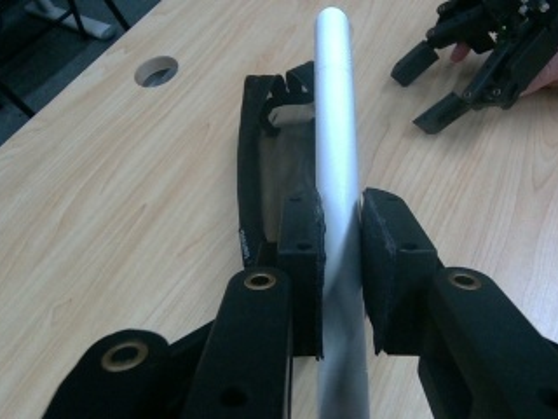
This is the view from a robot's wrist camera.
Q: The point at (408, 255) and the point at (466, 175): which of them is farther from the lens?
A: point at (466, 175)
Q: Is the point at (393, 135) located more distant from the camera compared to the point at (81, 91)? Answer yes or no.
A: No
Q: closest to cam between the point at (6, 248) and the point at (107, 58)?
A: point at (6, 248)
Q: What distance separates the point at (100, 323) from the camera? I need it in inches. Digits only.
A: 11.2
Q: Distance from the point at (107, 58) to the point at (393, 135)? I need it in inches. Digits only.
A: 13.5
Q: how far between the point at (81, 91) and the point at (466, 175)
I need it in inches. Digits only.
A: 15.9
